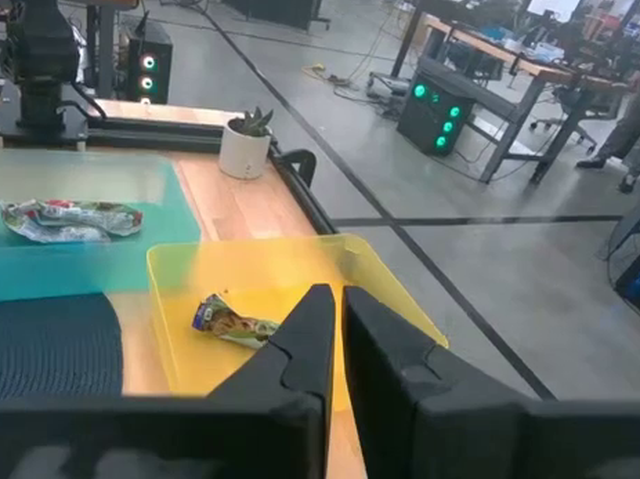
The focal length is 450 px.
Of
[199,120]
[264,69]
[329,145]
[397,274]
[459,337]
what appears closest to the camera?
[199,120]

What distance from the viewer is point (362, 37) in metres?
6.075

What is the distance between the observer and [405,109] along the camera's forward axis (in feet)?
12.549

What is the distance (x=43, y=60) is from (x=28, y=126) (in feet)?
0.351

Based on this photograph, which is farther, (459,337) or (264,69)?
(264,69)

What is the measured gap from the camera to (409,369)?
0.224ft

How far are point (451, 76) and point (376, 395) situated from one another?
391.4 centimetres

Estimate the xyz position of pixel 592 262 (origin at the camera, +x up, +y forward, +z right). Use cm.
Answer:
(-14.6, 286.6, 168.6)

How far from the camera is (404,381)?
0.065m

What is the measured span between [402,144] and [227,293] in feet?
11.081

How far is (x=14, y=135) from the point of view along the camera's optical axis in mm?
594

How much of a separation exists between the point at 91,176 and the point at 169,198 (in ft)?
0.339

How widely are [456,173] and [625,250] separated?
4.006 feet

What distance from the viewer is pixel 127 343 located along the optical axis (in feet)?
1.327

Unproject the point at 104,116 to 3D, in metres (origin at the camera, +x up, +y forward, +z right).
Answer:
(0.201, 0.699, -0.351)

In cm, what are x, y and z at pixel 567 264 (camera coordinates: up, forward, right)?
(-15.0, 277.2, 148.5)

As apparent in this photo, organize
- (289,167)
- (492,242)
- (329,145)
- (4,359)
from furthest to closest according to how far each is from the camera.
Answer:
(329,145), (492,242), (289,167), (4,359)

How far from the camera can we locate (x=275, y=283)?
1.731 ft

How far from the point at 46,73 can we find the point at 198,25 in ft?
16.722

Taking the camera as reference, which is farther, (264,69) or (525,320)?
(264,69)

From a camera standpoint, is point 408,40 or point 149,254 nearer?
point 149,254

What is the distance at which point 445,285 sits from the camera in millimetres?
2206

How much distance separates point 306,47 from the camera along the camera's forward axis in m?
5.486
